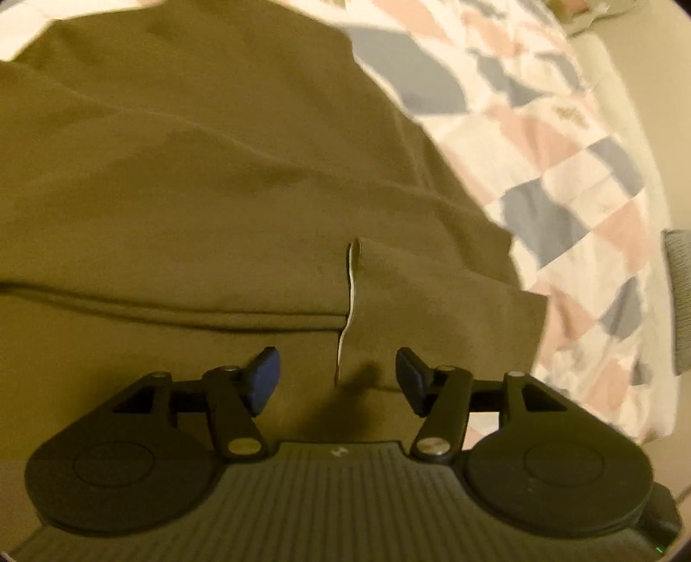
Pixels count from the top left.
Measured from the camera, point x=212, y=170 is 166 millimetres away.
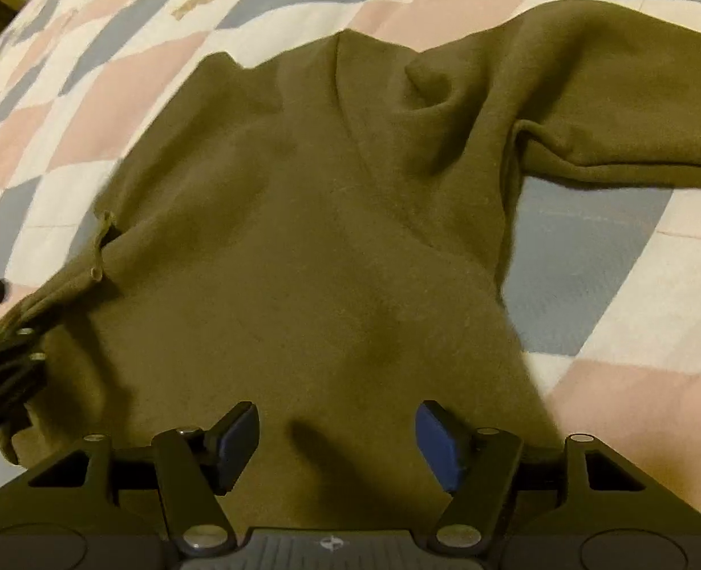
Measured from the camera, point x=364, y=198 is 183 millimetres away.
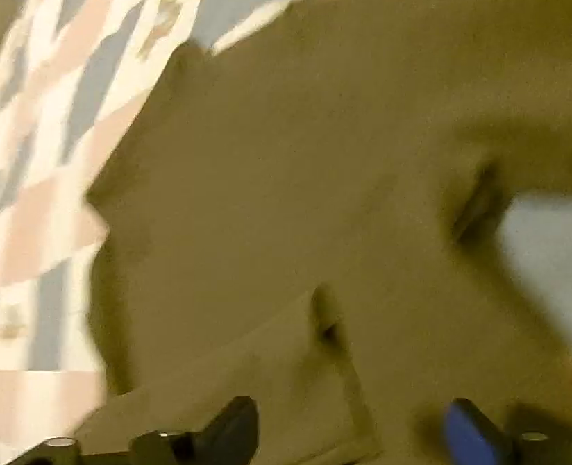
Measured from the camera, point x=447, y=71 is 192 millimetres away.
